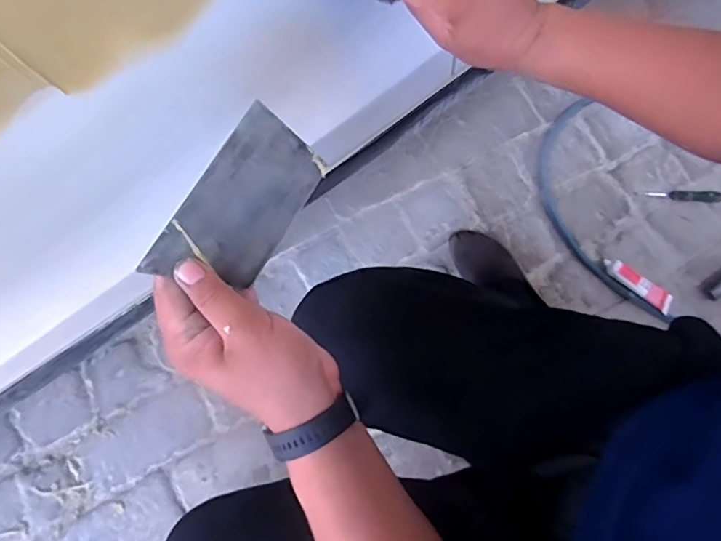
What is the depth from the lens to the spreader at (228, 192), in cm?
35.9
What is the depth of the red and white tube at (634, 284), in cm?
94.5
